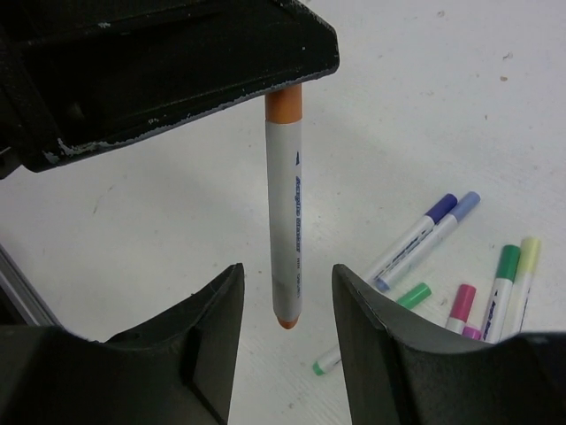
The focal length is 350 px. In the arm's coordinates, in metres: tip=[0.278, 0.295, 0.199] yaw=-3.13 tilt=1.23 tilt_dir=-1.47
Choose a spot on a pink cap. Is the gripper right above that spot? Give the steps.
Pink cap: pixel (466, 291)
Going straight down, the gripper lands at: (286, 259)
Error right in the picture ~ 0.107 m
Error up in the picture ~ 0.005 m (as if seen from straight overhead; perspective puts the point's pixel below the landing spot)
Picture right, in the arm's axes = (cos(yaw), sin(yaw)) = (cos(-3.13), sin(-3.13)) = (-1.000, -0.012)
Picture up, in the arm's axes = (-sin(yaw), cos(yaw)) = (0.012, -1.000)
Move = error right * picture right + error up * picture up = 0.107 * (-1.000, -0.012) + 0.005 * (0.012, -1.000) = (-0.107, -0.006) m
New position = tip + move = (0.278, 0.295) + (-0.107, -0.006) = (0.171, 0.289) m
Length of the move = sqrt((-0.107)**2 + (-0.006)**2) = 0.107 m
Lined up (within 0.02 m)? 0.107 >= 0.02, so no
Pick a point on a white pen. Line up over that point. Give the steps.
White pen: pixel (284, 104)
Going straight down, the gripper lands at: (286, 259)
Error right in the picture ~ 0.014 m
Error up in the picture ~ 0.037 m
Picture right, in the arm's axes = (cos(yaw), sin(yaw)) = (cos(-3.13), sin(-3.13)) = (-1.000, -0.012)
Picture up, in the arm's axes = (-sin(yaw), cos(yaw)) = (0.012, -1.000)
Move = error right * picture right + error up * picture up = 0.014 * (-1.000, -0.012) + 0.037 * (0.012, -1.000) = (-0.014, -0.037) m
New position = tip + move = (0.278, 0.295) + (-0.014, -0.037) = (0.264, 0.258) m
Length of the move = sqrt((-0.014)**2 + (-0.037)**2) = 0.040 m
Lined up already (within 0.02 m)? 0.040 >= 0.02, so no
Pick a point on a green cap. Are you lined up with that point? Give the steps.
Green cap: pixel (509, 252)
Going straight down, the gripper lands at: (286, 259)
Error right in the picture ~ 0.146 m
Error up in the picture ~ 0.035 m
Picture right, in the arm's axes = (cos(yaw), sin(yaw)) = (cos(-3.13), sin(-3.13)) = (-1.000, -0.012)
Picture up, in the arm's axes = (-sin(yaw), cos(yaw)) = (0.012, -1.000)
Move = error right * picture right + error up * picture up = 0.146 * (-1.000, -0.012) + 0.035 * (0.012, -1.000) = (-0.146, -0.037) m
New position = tip + move = (0.278, 0.295) + (-0.146, -0.037) = (0.132, 0.258) m
Length of the move = sqrt((-0.146)**2 + (-0.037)**2) = 0.151 m
Lined up (within 0.02 m)? 0.151 >= 0.02, so no
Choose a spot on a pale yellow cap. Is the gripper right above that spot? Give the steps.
Pale yellow cap: pixel (529, 243)
Going straight down, the gripper lands at: (286, 259)
Error right in the picture ~ 0.164 m
Error up in the picture ~ 0.043 m
Picture right, in the arm's axes = (cos(yaw), sin(yaw)) = (cos(-3.13), sin(-3.13)) = (-1.000, -0.012)
Picture up, in the arm's axes = (-sin(yaw), cos(yaw)) = (0.012, -1.000)
Move = error right * picture right + error up * picture up = 0.164 * (-1.000, -0.012) + 0.043 * (0.012, -1.000) = (-0.163, -0.045) m
New position = tip + move = (0.278, 0.295) + (-0.163, -0.045) = (0.115, 0.250) m
Length of the move = sqrt((-0.163)**2 + (-0.045)**2) = 0.169 m
Lined up (within 0.02 m)? 0.169 >= 0.02, so no
